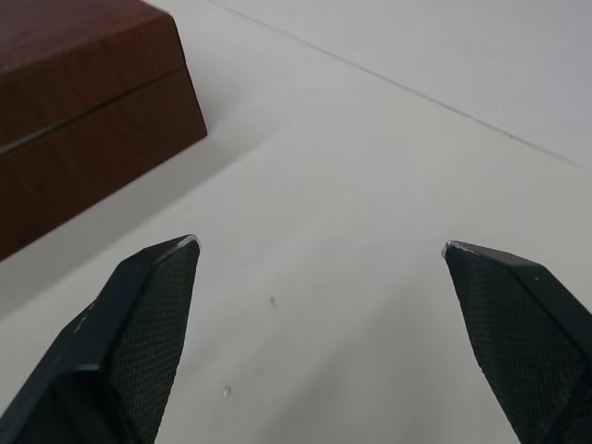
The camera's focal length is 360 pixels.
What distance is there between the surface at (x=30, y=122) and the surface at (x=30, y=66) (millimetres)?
25 millimetres
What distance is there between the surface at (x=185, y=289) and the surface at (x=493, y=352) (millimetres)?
72 millimetres
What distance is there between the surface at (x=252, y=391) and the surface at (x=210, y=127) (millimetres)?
176 millimetres
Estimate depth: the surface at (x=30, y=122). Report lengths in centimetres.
16.6 centimetres
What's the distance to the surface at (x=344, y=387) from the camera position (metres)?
0.127 metres
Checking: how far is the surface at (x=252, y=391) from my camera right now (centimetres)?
13.1 centimetres
